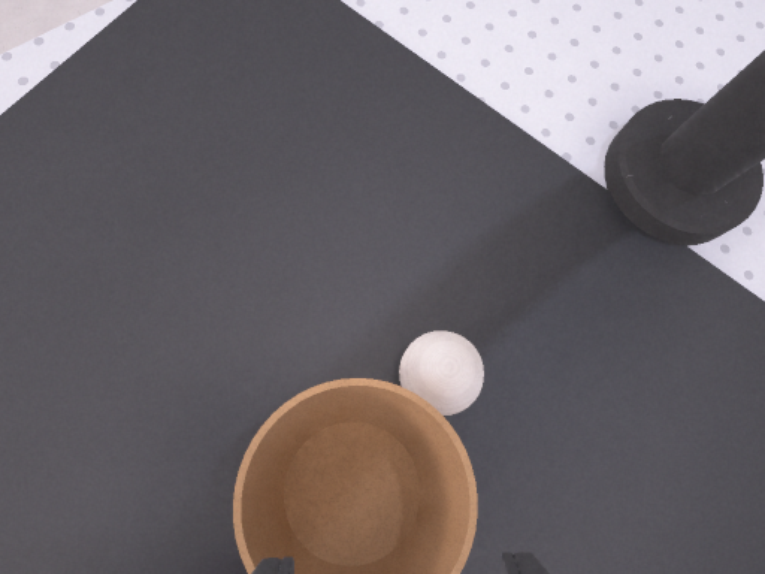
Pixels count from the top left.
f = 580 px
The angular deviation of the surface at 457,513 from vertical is 5 deg.
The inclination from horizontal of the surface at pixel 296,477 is 0 deg.
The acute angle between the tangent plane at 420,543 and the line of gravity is 15 deg.
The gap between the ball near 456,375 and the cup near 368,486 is 0.9 cm.
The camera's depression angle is 73 deg.
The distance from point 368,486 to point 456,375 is 7.3 cm.
